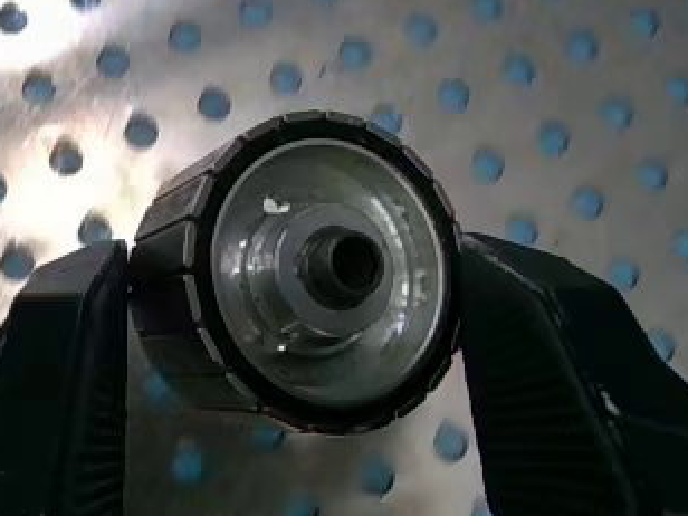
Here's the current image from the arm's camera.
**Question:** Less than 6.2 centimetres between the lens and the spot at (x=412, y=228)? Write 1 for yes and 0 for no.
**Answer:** 0

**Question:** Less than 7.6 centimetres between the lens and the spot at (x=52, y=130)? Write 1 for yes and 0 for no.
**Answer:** 0

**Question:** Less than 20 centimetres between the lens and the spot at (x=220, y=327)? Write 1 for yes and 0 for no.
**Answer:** 1

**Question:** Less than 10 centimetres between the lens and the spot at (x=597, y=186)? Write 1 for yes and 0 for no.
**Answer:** 0

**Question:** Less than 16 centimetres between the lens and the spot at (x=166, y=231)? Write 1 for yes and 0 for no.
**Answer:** 1

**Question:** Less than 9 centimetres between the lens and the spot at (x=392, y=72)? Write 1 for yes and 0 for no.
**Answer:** 0

